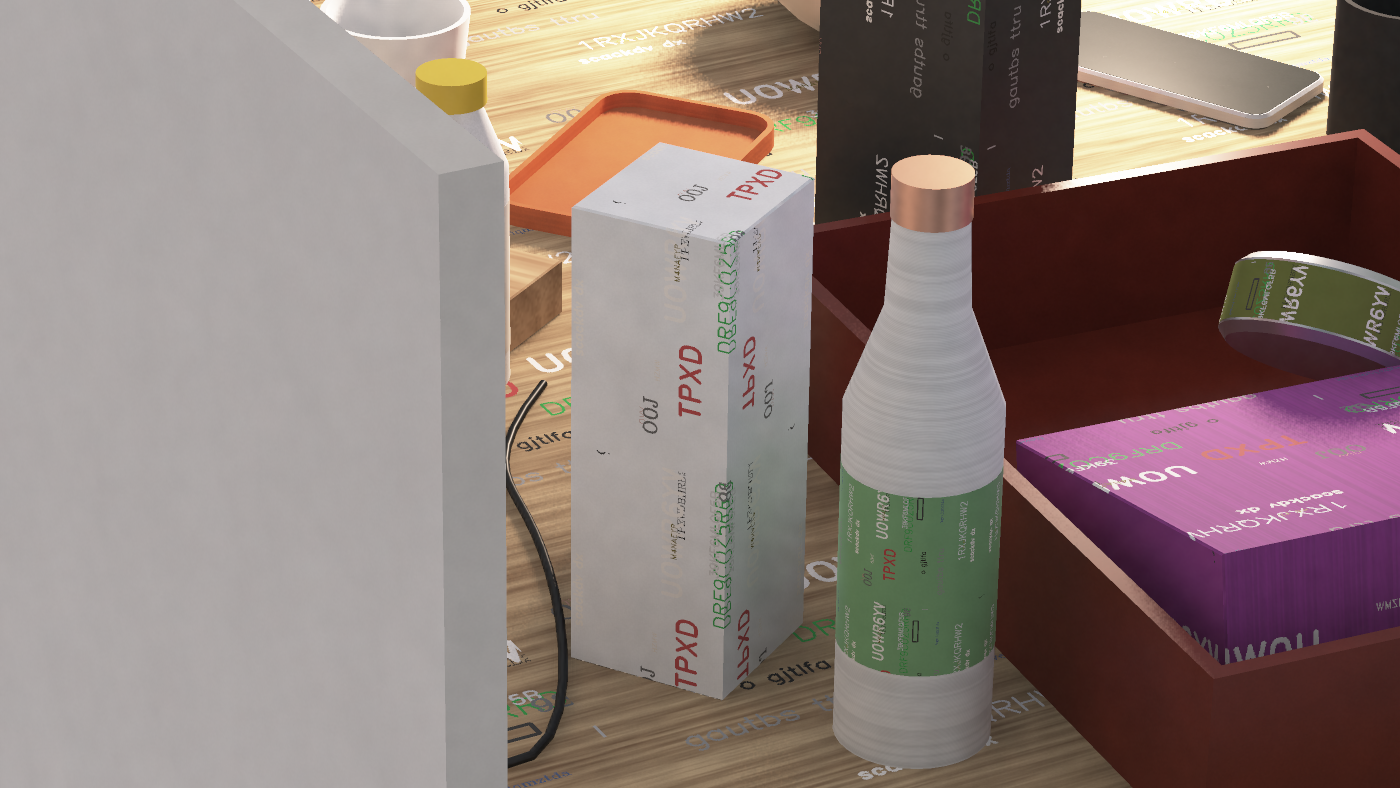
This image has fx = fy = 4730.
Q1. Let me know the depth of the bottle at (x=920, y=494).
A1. 1.72 meters.

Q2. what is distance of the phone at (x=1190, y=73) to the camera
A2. 2.34 meters.

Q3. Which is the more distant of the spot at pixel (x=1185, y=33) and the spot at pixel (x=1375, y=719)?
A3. The spot at pixel (x=1185, y=33).

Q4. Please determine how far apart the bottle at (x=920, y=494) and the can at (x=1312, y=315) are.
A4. 0.27 meters.

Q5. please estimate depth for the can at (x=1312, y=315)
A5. 1.92 meters.

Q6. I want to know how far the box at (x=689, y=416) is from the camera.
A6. 1.76 meters.

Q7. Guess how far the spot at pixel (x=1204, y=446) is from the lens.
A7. 1.84 meters.

